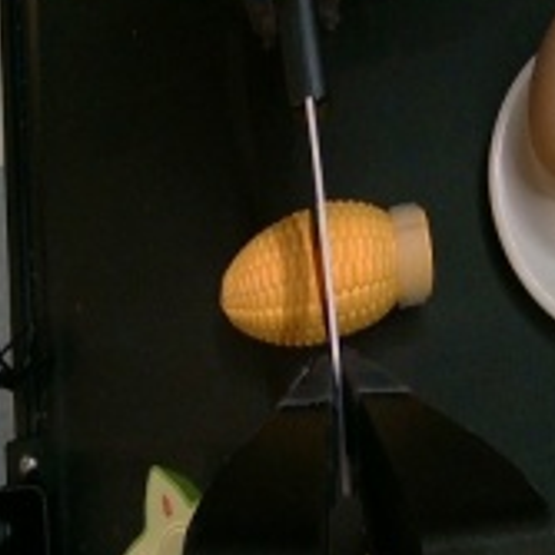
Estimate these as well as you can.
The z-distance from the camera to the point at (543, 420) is 18.5 cm.
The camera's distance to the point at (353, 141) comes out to 22.8 cm.
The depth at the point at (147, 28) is 26.1 cm.
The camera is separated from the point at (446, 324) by 20.2 cm.
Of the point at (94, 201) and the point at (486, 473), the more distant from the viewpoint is the point at (94, 201).
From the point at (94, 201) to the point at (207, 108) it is 6.0 cm.
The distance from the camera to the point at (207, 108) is 24.2 cm.
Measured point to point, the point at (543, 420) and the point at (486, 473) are 12.6 cm apart.
